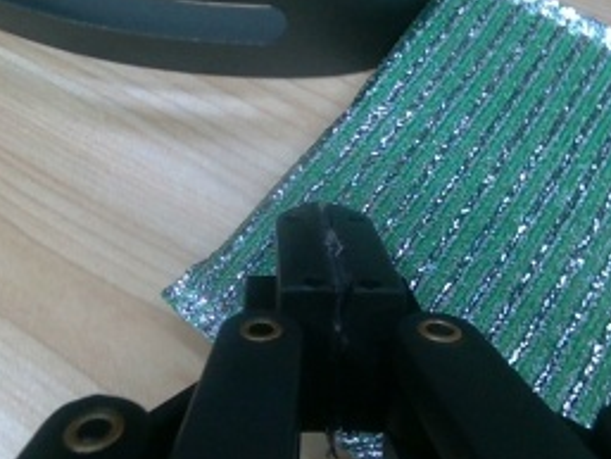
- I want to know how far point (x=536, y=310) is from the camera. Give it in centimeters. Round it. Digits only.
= 11
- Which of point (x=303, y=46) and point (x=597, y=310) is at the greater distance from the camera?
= point (x=303, y=46)
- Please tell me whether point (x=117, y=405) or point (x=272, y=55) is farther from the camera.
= point (x=272, y=55)
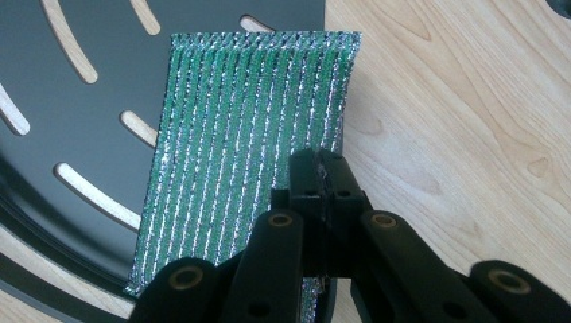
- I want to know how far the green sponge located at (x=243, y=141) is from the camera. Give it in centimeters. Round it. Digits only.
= 12
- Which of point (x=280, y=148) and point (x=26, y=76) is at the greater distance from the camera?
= point (x=26, y=76)
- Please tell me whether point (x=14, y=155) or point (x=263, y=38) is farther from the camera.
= point (x=14, y=155)
